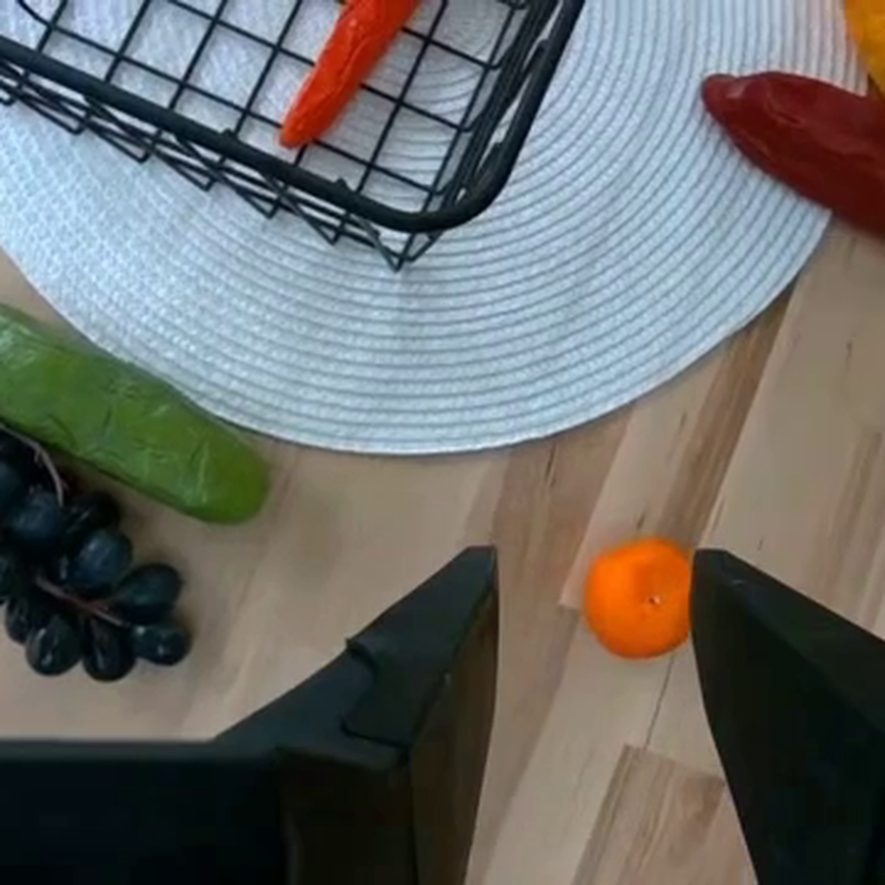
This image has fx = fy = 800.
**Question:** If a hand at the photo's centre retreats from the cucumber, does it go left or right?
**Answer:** Right.

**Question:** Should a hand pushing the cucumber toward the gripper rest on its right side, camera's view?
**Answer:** No.

